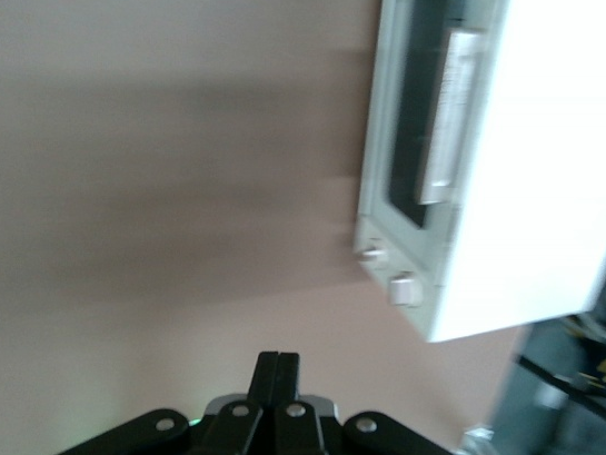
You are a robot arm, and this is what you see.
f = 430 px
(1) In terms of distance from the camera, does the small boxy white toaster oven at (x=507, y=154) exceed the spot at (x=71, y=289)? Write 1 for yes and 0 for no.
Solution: 0
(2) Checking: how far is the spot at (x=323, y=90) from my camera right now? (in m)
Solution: 0.479 m.
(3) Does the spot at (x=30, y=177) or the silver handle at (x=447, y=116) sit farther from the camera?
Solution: The spot at (x=30, y=177).
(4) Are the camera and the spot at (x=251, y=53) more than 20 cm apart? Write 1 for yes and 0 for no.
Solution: 1
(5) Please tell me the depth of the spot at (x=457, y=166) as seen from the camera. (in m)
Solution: 0.339 m.
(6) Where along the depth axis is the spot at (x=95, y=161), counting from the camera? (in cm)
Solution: 43.6 cm.
